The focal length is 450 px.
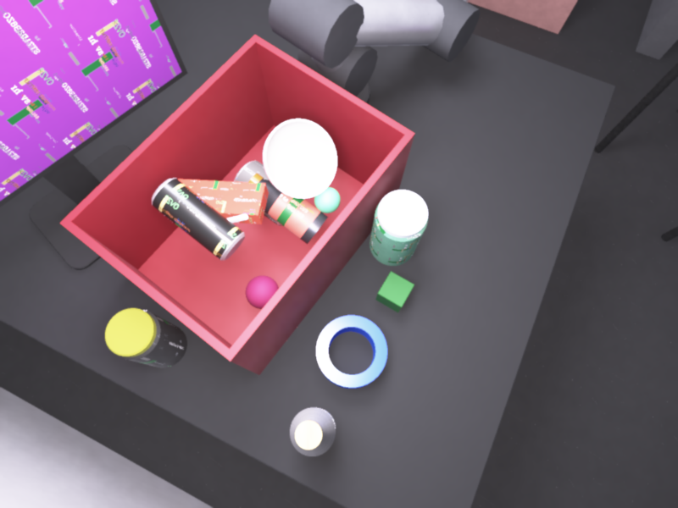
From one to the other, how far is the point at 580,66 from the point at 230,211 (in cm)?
169.8

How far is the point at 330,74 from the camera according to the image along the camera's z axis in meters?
0.801

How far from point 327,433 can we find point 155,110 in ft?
2.371

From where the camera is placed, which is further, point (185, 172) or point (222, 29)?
point (222, 29)

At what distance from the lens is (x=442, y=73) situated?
3.147ft

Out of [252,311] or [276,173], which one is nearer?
[276,173]

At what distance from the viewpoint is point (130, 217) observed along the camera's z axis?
70.5 cm

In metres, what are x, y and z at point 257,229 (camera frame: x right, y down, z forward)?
(-0.150, -0.044, 0.836)

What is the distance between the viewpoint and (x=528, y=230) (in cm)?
84.2

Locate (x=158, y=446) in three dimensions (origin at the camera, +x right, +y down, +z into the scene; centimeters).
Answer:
(-52.2, 55.8, 131.7)

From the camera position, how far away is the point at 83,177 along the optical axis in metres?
0.779

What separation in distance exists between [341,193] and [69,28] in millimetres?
481

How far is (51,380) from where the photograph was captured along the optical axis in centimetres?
137.6

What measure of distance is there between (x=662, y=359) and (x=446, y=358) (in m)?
1.052

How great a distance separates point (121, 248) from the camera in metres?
0.732

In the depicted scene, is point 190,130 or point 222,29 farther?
point 222,29

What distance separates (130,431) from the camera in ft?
4.365
